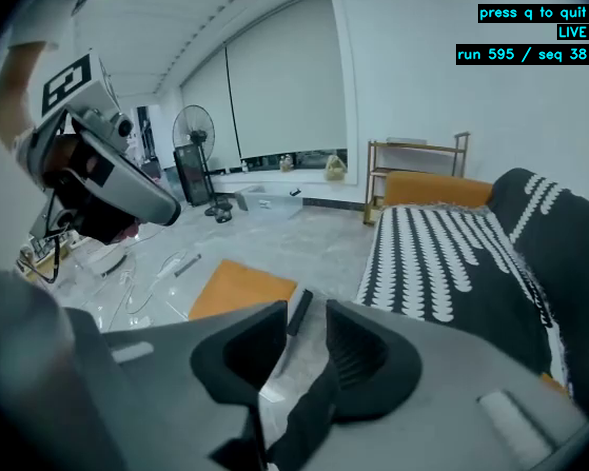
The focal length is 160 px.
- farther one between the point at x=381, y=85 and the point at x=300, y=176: The point at x=300, y=176.
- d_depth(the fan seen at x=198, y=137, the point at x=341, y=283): 0.8 m.
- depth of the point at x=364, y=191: 1.4 m.
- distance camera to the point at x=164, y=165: 3.7 m.
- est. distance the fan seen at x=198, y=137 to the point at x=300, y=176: 1.4 m.
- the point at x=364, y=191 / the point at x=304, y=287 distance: 1.3 m.
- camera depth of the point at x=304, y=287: 0.5 m.
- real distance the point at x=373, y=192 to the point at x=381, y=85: 0.9 m.
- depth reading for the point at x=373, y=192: 1.3 m.
